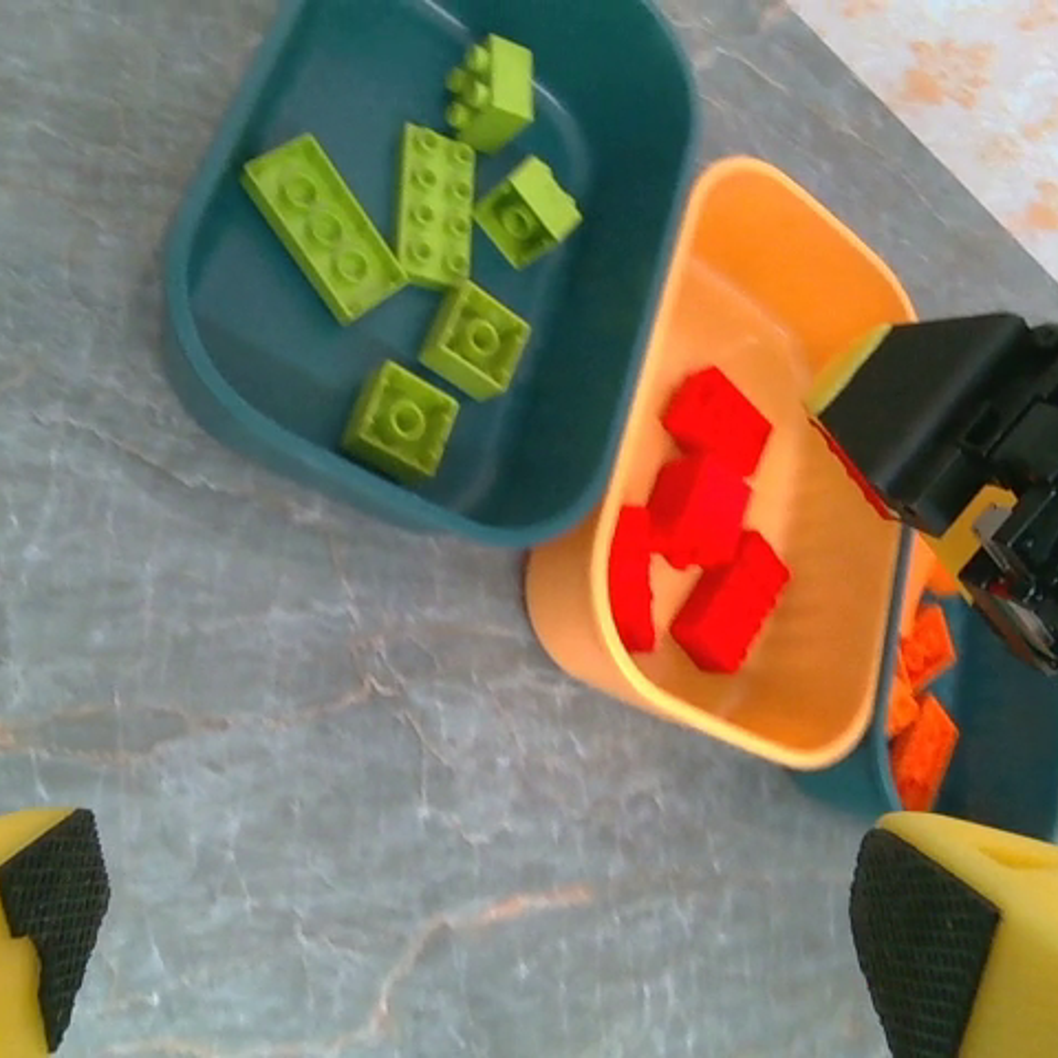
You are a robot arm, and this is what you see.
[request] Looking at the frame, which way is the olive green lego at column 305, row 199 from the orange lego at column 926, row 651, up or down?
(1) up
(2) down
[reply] (1) up
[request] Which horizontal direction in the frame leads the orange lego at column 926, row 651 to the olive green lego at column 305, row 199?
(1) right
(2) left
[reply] (2) left
